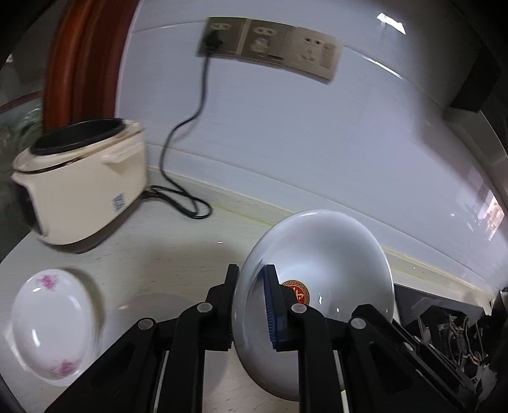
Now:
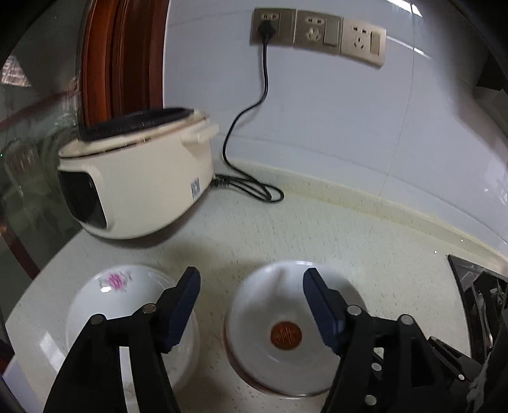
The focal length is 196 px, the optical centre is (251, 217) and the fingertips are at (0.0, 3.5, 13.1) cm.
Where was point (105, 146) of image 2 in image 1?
[44, 163]
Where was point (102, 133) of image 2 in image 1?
[45, 149]
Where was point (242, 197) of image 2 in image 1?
[171, 211]
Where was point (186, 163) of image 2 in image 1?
[108, 181]
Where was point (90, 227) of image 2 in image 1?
[34, 231]
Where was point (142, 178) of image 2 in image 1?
[68, 195]
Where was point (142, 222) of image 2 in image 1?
[70, 232]
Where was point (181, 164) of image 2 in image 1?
[103, 182]
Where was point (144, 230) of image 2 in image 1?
[72, 239]
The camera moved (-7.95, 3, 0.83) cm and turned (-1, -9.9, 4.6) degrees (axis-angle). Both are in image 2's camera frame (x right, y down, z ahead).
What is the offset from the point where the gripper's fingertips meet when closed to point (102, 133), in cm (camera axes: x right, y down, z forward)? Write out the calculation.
In image 1: (45, 149)
Lens distortion: large, but it mostly cancels out here
Without the rotation = (45, 149) rotated by (1, 9.9, -4.6) degrees = (101, 168)
Parallax in y = 168 − 133 = 35 px
Pixels from centre = 168 − 217 = -49 px
Depth = (focal length × move down − pixels from centre × move ahead) ÷ parallax = (196 × 3 − (-49) × 0.83) ÷ 35 = (588 − (-40.67)) ÷ 35 = 628.67 ÷ 35 = 18.0 cm
Right of the camera ≈ -19.0 cm
Down from the camera ≈ -10.8 cm
From the fingertips = (right, down, depth) − fingertips = (-19.0, -10.8, 18.0) − (0.0, 3.5, 13.1) = (-19.0, -14.3, 4.9) cm
Between the fingers? no
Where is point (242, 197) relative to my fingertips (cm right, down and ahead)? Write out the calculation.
In image 1: (171, 211)
Lens distortion: too large to triangulate
Estimated depth ≈ 38.9 cm
Right of the camera = (x − centre x) × depth ÷ focal length = (242 − 251) × 38.9 ÷ 196 = -1.8 cm
Down from the camera = (y − centre y) × depth ÷ focal length = (197 − 217) × 38.9 ÷ 196 = -4.0 cm
From the fingertips = (right, down, depth) − fingertips = (-1.8, -4.0, 38.9) − (0.0, 3.5, 13.1) = (-1.8, -7.5, 25.8) cm
Between the fingers? no
